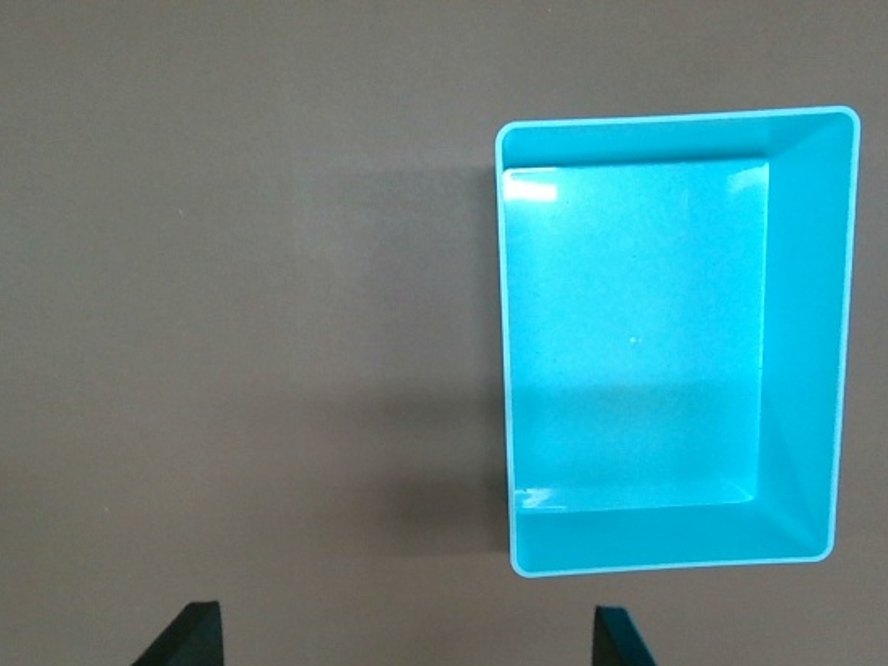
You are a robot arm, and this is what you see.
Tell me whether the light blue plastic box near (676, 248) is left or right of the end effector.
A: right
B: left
A
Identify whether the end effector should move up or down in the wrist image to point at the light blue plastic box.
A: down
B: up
B
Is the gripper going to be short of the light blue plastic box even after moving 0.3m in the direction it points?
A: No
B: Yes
B
